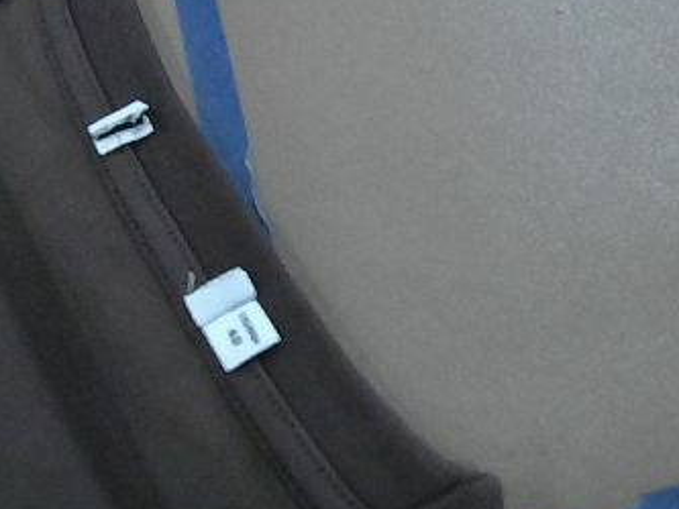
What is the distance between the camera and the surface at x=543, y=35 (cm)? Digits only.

20.5

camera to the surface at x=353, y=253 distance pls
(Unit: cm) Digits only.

19.3

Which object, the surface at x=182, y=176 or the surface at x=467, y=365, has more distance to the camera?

surface at x=182, y=176

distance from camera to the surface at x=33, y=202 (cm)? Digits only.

21.3

